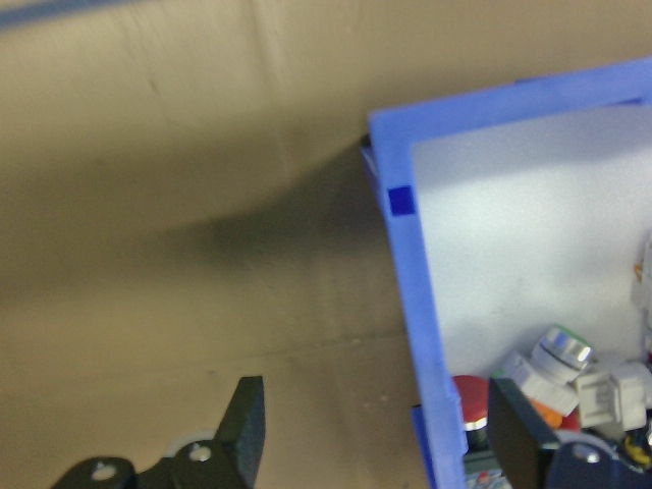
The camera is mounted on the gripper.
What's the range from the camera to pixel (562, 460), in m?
0.111 m.
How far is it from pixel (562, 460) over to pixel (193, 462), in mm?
~87 mm
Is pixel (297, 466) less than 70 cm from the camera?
Yes.
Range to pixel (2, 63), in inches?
I'd say 11.3 in.
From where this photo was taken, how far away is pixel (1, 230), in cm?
The depth is 31.5 cm.
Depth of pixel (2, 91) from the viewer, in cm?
Close to 29.0 cm.
